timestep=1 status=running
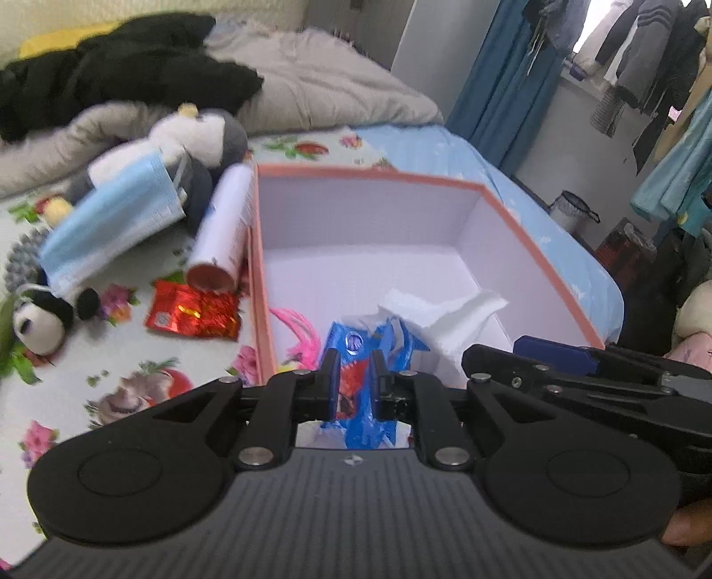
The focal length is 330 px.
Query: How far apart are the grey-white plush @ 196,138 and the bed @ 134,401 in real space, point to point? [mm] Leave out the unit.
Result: 333
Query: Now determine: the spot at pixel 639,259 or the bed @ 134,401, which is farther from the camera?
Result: spot at pixel 639,259
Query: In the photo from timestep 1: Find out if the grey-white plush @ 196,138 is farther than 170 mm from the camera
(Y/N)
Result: Y
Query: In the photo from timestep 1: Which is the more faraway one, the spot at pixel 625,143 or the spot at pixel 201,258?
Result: spot at pixel 625,143
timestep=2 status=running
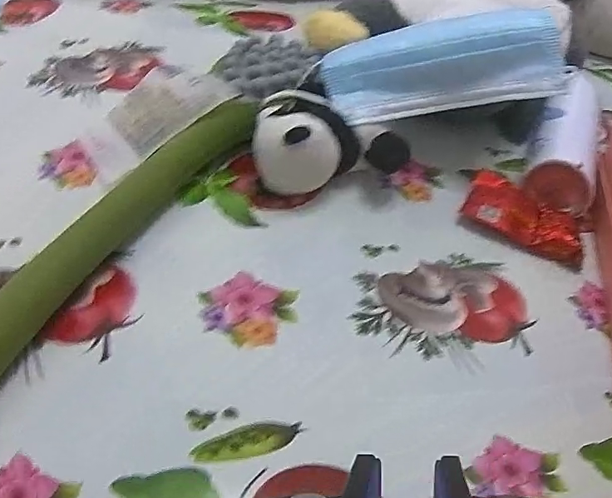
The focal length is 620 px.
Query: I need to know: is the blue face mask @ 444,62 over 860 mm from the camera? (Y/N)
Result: N
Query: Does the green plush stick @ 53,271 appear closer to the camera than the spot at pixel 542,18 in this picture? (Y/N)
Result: Y
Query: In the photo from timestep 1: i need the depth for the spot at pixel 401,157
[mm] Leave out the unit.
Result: 686
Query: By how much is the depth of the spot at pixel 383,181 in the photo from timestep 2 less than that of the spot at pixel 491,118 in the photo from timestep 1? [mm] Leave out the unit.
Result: 1498
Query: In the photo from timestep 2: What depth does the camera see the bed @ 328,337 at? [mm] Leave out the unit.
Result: 357
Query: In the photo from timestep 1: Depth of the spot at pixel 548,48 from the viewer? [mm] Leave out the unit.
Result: 1365
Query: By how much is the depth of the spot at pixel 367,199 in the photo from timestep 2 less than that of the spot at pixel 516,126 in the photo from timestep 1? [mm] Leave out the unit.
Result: 1443
